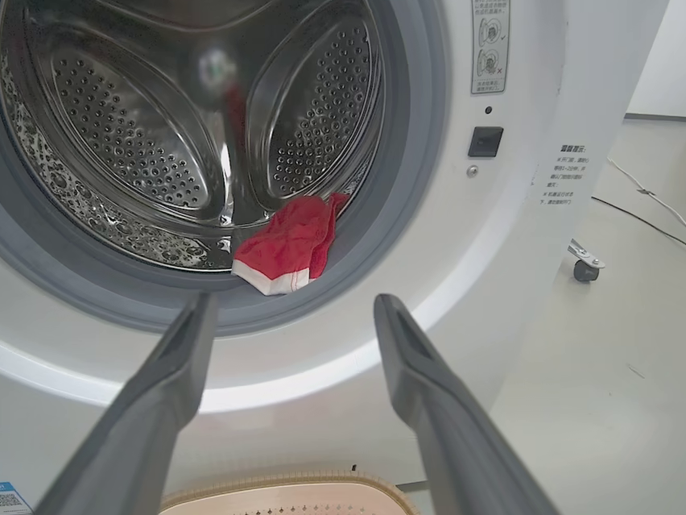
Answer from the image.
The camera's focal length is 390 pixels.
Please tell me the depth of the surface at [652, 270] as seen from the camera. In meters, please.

1.131 m

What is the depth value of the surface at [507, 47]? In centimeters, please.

25.2 cm

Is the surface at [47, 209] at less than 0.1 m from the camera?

No

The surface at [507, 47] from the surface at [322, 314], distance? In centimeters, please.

23.2 cm

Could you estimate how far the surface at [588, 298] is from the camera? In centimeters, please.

99.9 cm

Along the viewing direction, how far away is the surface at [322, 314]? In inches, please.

13.4 in

